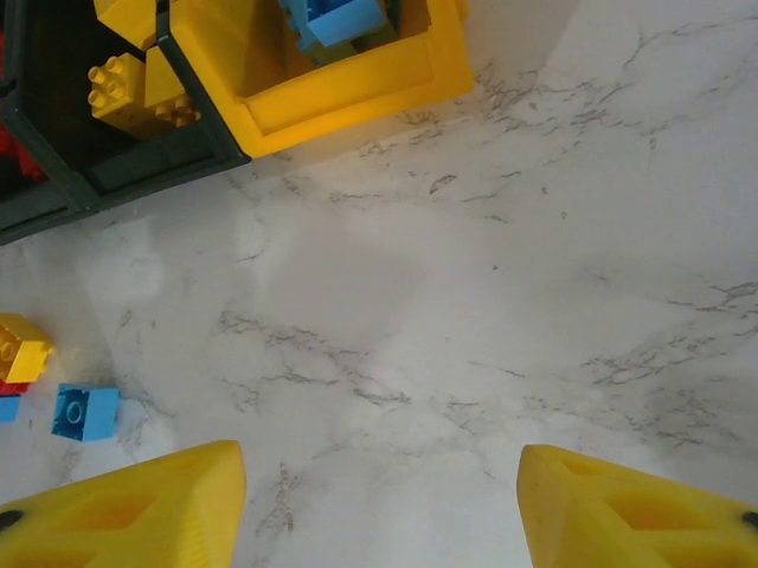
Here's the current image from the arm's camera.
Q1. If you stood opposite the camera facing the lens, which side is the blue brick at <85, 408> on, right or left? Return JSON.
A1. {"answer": "right"}

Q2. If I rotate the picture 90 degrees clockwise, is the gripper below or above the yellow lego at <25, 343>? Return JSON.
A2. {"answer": "below"}

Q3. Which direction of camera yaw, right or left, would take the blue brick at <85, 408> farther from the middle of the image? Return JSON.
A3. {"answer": "right"}

